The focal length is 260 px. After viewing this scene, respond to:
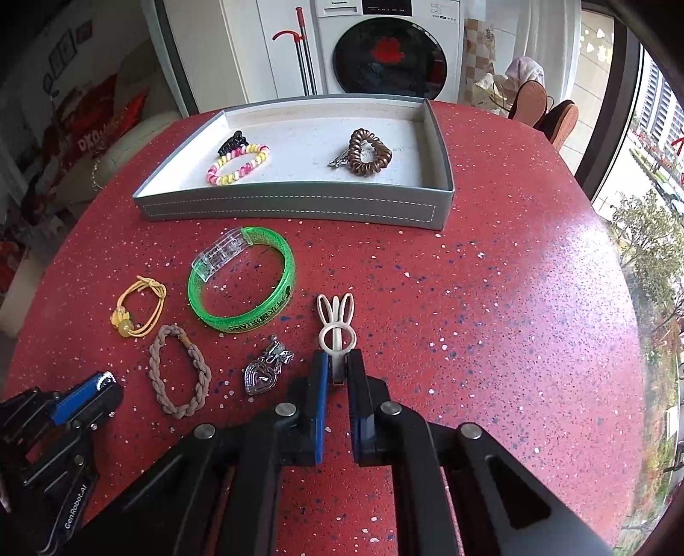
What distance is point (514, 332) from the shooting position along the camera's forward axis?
131 millimetres

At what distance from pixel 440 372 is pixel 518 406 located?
5.3cm

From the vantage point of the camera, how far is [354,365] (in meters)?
0.101

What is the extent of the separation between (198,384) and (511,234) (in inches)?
9.50

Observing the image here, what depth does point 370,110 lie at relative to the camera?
10.91 inches

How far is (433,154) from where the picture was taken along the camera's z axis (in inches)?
8.20

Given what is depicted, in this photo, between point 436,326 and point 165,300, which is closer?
point 436,326

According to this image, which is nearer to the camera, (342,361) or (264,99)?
(342,361)

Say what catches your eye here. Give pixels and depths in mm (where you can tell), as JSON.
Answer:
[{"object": "cream rabbit-ear hair clip", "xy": [336, 325], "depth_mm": 138}, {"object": "brown spiral hair tie", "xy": [370, 154]}, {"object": "silver heart pendant", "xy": [261, 374], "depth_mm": 130}]

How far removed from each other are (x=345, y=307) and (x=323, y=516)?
0.381 ft

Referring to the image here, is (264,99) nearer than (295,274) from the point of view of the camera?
No

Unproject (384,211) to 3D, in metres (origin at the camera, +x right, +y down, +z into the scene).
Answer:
(0.033, -0.054, 0.171)

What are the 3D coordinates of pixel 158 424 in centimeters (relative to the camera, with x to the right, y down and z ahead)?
(-11.0, 8.3, 12.1)

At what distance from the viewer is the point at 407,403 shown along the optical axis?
12.1 cm

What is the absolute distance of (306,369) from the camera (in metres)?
0.134

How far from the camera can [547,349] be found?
122 mm

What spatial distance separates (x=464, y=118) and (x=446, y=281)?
30.1cm

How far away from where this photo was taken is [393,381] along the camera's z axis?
0.127 meters
